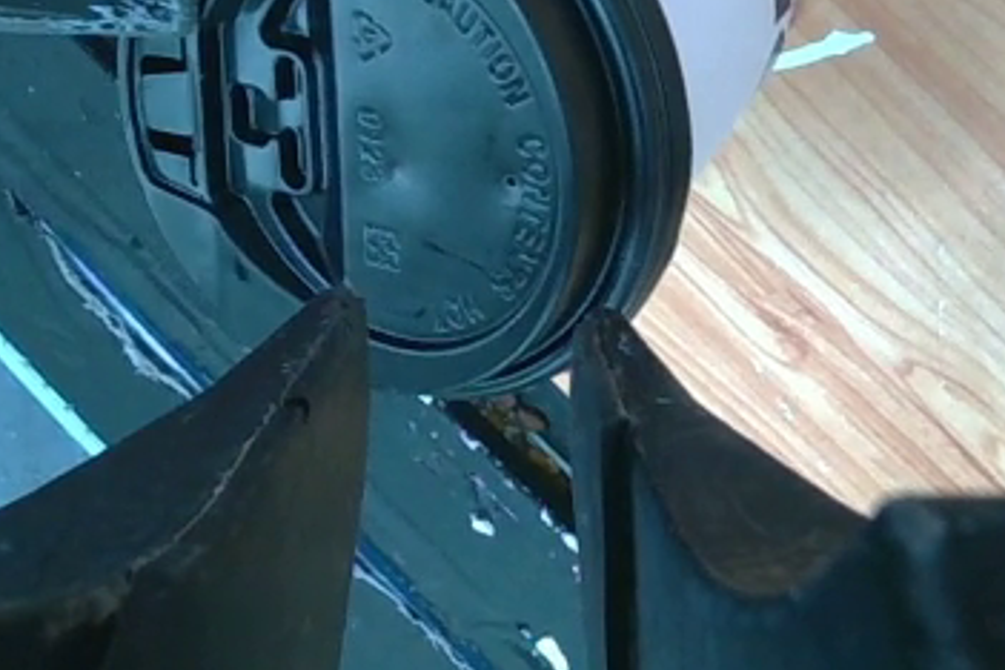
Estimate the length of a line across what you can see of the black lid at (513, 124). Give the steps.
True span ≈ 7.1 cm
Opposite edges: (203, 28), (687, 179)
Span in pixels = √((687 − 203)² + (179 − 28)²) = 507 px
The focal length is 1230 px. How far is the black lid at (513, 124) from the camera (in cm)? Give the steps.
Distance = focal length × true span / span in pixels = 1230 × 7.1 / 507 = 17.2 cm
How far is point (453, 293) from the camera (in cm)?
16.8
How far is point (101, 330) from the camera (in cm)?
39.3
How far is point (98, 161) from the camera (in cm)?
37.4
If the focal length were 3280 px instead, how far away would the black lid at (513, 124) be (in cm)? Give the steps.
Distance = focal length × true span / span in pixels = 3280 × 7.1 / 507 = 45.9 cm
